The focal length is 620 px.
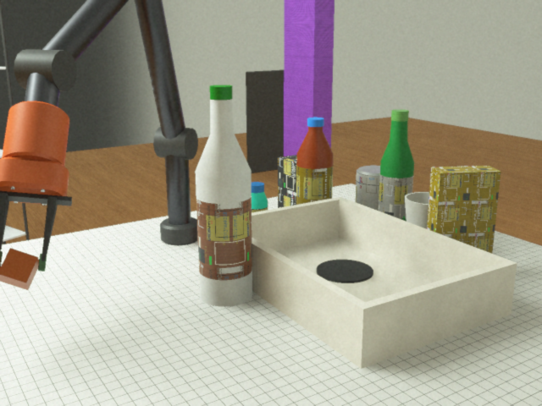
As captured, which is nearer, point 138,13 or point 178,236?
point 138,13

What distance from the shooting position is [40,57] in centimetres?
81.1

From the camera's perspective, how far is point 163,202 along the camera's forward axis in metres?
3.76

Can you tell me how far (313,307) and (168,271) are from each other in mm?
303

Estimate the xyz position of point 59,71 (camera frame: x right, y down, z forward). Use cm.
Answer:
(-27.9, -17.4, 81.8)

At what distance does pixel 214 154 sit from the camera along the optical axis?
2.681 ft

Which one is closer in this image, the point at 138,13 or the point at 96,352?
the point at 96,352

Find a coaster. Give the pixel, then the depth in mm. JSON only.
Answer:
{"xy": [345, 271], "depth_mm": 969}

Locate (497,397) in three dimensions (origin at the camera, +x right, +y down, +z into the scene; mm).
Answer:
(239, 205, 654)

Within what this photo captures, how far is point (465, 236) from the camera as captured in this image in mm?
943

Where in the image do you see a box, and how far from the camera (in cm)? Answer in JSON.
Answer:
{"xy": [464, 204], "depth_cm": 92.9}

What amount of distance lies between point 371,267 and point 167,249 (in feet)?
1.17

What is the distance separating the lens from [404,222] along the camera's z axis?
3.222 feet

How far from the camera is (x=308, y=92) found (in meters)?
2.41

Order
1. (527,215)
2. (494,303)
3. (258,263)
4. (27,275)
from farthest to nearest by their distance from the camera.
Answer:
(527,215), (258,263), (494,303), (27,275)

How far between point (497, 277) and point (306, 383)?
0.984 ft

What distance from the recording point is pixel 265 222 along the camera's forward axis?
3.410 feet

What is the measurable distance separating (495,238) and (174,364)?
67.7 centimetres

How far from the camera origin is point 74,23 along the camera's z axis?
0.85m
